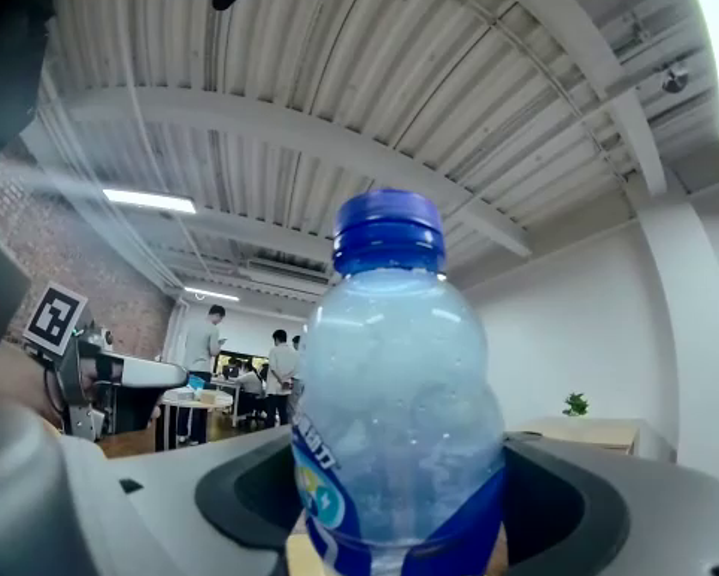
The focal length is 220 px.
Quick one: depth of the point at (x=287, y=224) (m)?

3.09 m

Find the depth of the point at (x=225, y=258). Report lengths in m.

4.26 m

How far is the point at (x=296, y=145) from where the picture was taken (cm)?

164 cm

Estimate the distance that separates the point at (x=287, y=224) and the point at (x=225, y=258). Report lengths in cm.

200 cm

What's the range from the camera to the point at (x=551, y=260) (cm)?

206 cm

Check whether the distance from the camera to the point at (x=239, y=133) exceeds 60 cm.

yes

